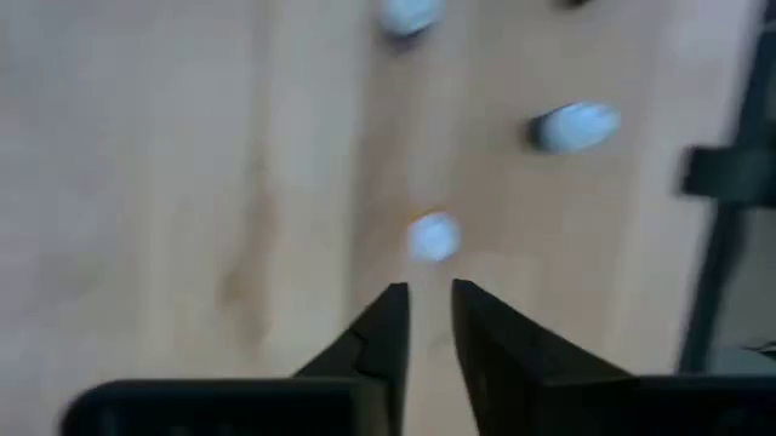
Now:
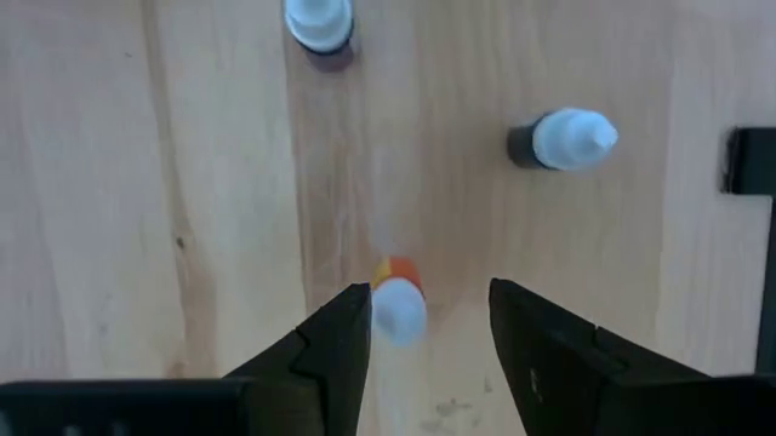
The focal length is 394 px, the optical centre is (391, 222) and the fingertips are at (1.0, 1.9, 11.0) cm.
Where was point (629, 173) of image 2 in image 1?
[610, 168]
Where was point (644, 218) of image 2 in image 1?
[616, 204]
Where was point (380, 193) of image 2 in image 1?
[421, 152]
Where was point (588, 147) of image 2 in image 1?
[586, 137]
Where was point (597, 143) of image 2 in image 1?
[593, 131]
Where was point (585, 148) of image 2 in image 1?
[583, 139]
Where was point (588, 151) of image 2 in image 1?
[585, 141]
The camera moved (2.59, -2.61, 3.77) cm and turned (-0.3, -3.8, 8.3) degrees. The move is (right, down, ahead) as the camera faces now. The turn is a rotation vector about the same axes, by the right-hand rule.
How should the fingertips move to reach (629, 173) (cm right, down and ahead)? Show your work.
Match in image 1: (610, 168)
Lens distortion: small
Without the rotation = (610, 168) rotated by (0.3, 3.8, -8.3) degrees = (635, 129)
Parallax in y = 129 - 173 = -44 px
Pixels from centre = 129 - 222 = -93 px
Depth = (focal length * move down - pixels from centre * move ahead) / parallax = (394 * (-2.61) - (-93) * 3.77) / (-44) = (-1028.34 - (-350.61)) / (-44) = -677.73 / (-44) = 15.4 cm
Right of the camera = (x - centre x) * depth / focal length = (629 - 391) * 15.4 / 394 = 9.3 cm
Down from the camera = (y - centre y) * depth / focal length = (173 - 222) * 15.4 / 394 = -1.9 cm
From the fingertips = (right, down, depth) - fingertips = (9.3, -1.9, 15.4) - (1.0, 1.9, 11.0) = (8.3, -3.8, 4.4) cm
Between the fingers? no
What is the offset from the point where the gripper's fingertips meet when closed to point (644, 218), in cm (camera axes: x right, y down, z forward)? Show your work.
Match in image 1: (616, 204)
Lens distortion: small
Without the rotation = (616, 204) rotated by (0.3, 3.8, -8.3) degrees = (647, 166)
Parallax in y = 166 - 218 = -52 px
Pixels from centre = 166 - 222 = -56 px
Depth = (focal length * move down - pixels from centre * move ahead) / parallax = (394 * (-2.61) - (-56) * 3.77) / (-52) = (-1028.34 - (-211.12)) / (-52) = -817.22 / (-52) = 15.7 cm
Right of the camera: about 10.2 cm
Down from the camera: about -0.1 cm
From the fingertips = (right, down, depth) - fingertips = (10.2, -0.1, 15.7) - (1.0, 1.9, 11.0) = (9.2, -2.0, 4.7) cm
Between the fingers? no
